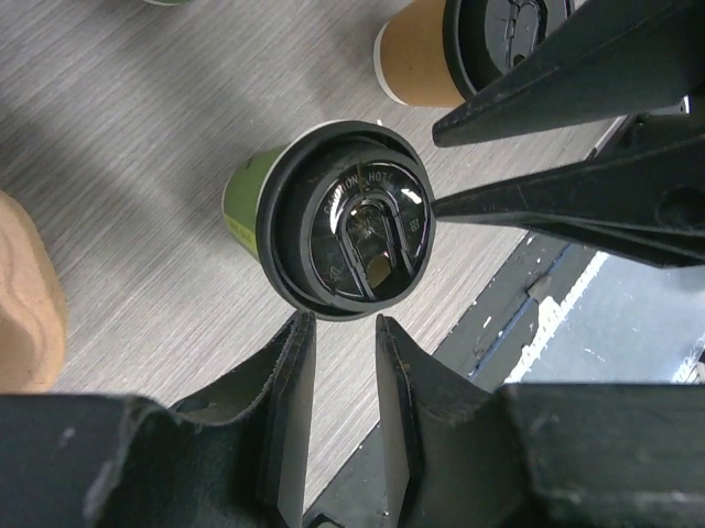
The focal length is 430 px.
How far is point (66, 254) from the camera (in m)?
0.233
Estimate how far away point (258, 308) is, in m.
0.298
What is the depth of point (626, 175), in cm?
9.5
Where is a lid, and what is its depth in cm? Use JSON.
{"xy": [354, 239], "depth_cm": 18.5}
